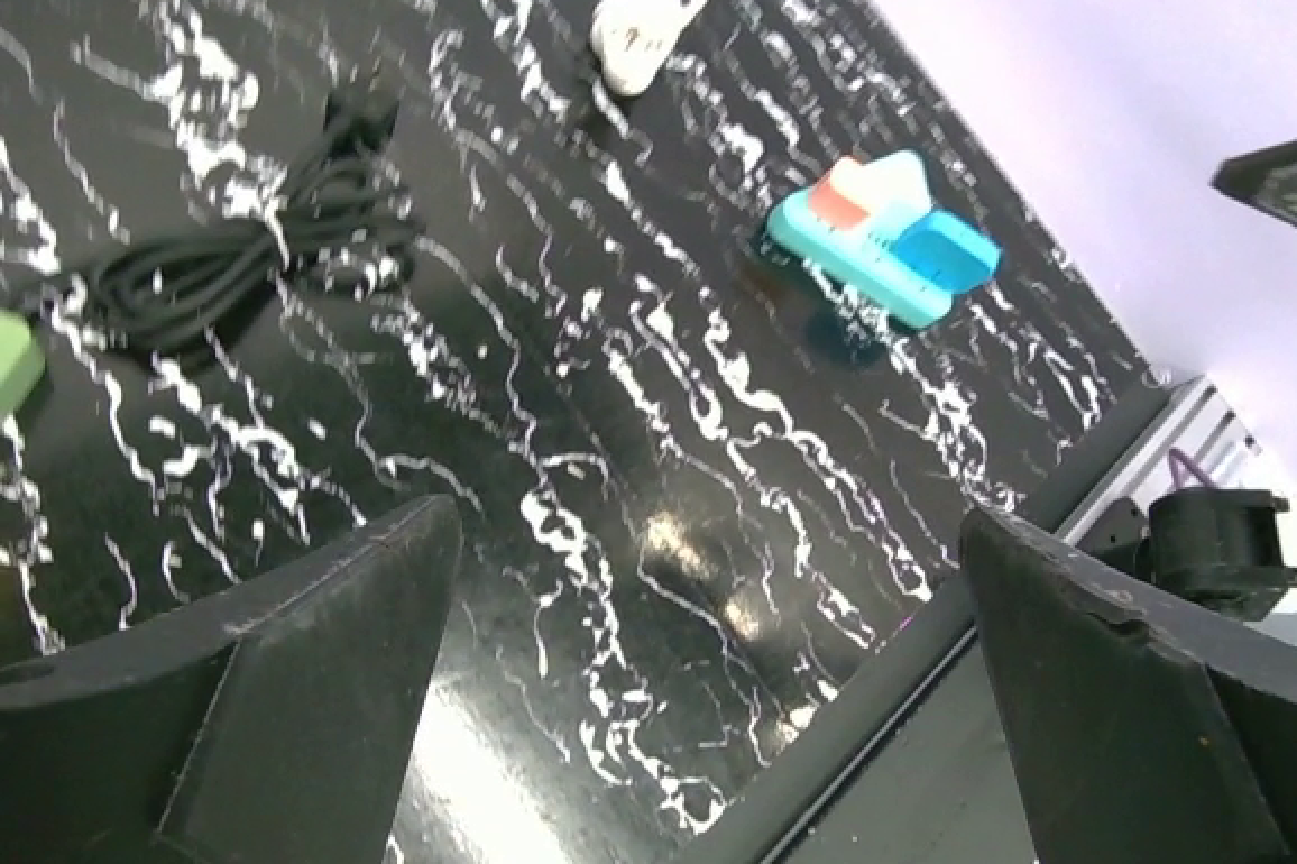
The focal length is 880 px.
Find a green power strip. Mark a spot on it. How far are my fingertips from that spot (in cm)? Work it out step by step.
Where the fingertips would meet: pixel (710, 523), depth ≈ 14.9 cm
Green power strip: pixel (23, 357), depth ≈ 38.5 cm
Forward = object depth − fingertip depth = 38.5 − 14.9 = 23.6 cm
Right of the fingertips ≈ -30.9 cm
Down from the fingertips ≈ -4.2 cm
Distance = √(forward² + right² + down²) = √(23.6² + (-30.9)² + (-4.2)²) = 39.1 cm
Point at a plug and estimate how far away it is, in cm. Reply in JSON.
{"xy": [362, 108], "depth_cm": 53.6}
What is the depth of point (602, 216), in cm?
59.3
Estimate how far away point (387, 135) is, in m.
0.541
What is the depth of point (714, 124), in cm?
67.5
